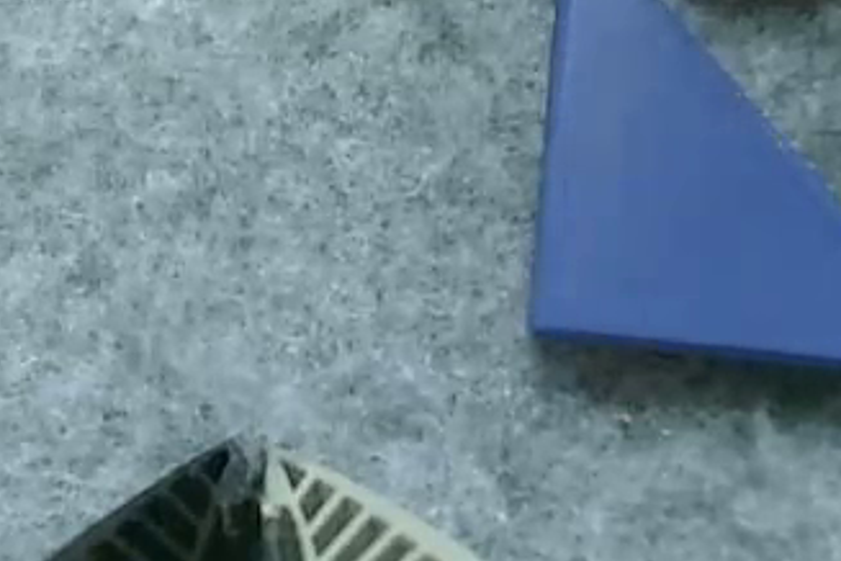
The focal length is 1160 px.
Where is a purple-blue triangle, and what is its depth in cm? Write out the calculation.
Location: (693, 235)
Edge pixels: (556, 336), (780, 139)
Size in the image = sqrt((780 - 556)^2 + (336 - 139)^2) = 298 px
Physical size ≈ 3.1 cm
Depth = focal length * physical size / size in the image = 1160 * 3.1 / 298 = 12.1 cm
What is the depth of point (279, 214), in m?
0.135
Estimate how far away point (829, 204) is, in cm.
12.1
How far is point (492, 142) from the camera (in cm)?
13.4
